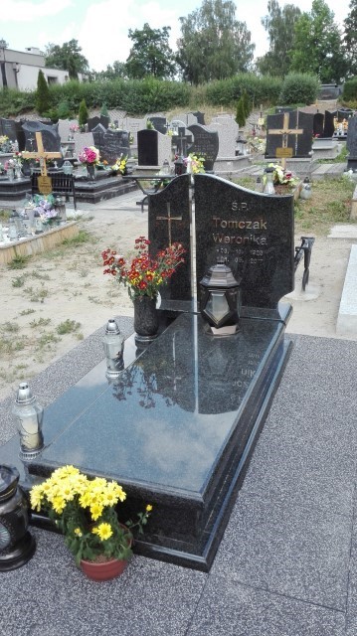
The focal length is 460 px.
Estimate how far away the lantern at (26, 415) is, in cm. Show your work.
Edge pixels: (23, 381), (36, 454)
Real size ≈ 28.6 cm
Apparent size = √((36 - 23)² + (454 - 381)²) = 74 px
Depth = focal length × real size / apparent size = 460 × 28.6 / 74 = 177.8 cm
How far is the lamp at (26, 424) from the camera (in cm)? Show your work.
Edge pixels: (22, 382), (35, 455)
Real size ≈ 28.8 cm
Apparent size = √((35 - 22)² + (455 - 382)²) = 74 px
Depth = focal length × real size / apparent size = 460 × 28.8 / 74 = 179.0 cm
